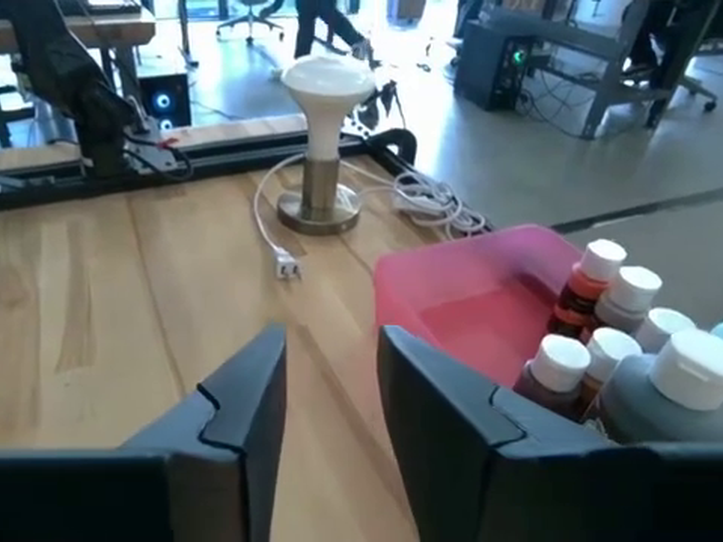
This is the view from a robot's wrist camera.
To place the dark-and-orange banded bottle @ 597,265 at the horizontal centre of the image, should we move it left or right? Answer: left
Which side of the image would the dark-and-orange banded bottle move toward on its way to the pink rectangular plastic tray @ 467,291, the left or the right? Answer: left
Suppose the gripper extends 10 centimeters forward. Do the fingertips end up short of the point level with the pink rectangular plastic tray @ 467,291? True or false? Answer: true
